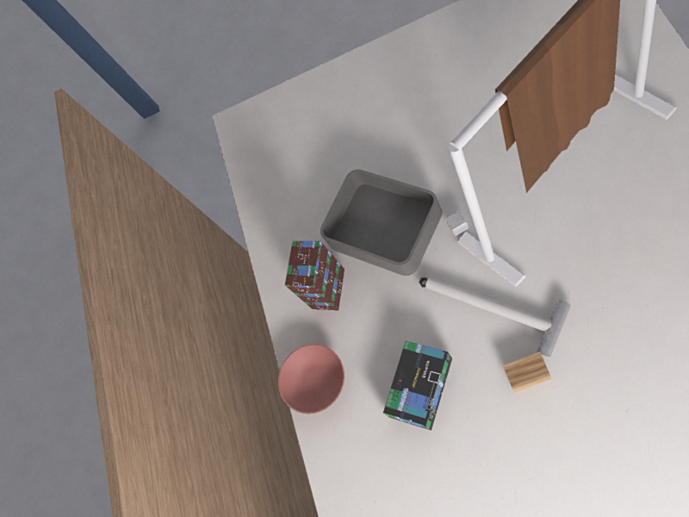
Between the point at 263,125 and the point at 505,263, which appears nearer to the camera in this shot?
the point at 505,263

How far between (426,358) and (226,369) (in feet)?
2.380

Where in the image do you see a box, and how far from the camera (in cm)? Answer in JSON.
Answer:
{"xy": [314, 275], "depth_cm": 140.4}

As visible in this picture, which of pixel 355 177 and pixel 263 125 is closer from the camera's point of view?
pixel 355 177

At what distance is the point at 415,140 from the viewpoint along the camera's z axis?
64.57 inches

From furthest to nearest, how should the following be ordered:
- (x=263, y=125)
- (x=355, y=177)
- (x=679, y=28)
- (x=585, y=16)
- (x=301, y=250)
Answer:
(x=679, y=28), (x=263, y=125), (x=355, y=177), (x=301, y=250), (x=585, y=16)

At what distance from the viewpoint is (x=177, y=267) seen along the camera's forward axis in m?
1.875

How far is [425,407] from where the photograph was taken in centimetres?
135.2

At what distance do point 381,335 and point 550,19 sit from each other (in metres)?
0.842

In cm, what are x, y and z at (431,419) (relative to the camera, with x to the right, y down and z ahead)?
(17.0, 31.3, 137.2)

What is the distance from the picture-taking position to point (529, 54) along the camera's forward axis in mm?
1065

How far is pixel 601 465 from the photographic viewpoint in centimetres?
127.6

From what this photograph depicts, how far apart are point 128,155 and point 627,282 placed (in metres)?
1.264

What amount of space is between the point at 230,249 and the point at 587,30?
1513mm

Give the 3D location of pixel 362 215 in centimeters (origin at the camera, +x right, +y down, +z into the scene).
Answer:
(4.0, -9.7, 160.7)

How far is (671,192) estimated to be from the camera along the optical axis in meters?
1.417

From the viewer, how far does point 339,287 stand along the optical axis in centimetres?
154.5

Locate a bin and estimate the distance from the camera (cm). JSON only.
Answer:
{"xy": [381, 221], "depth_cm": 158.6}

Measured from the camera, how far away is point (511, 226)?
58.81 inches

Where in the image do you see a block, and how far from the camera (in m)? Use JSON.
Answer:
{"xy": [527, 372], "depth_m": 1.339}
